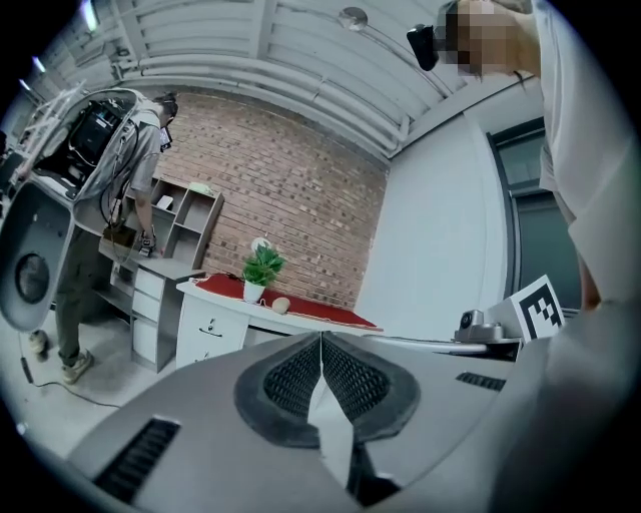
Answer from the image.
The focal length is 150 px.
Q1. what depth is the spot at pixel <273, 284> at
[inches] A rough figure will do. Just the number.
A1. 48

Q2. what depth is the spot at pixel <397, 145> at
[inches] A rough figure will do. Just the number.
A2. 53

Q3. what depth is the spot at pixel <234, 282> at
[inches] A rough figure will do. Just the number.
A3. 37

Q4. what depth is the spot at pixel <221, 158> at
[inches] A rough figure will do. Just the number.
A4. 41

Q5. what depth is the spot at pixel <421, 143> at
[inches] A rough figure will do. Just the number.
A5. 50

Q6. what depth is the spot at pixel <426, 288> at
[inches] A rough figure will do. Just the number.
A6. 36

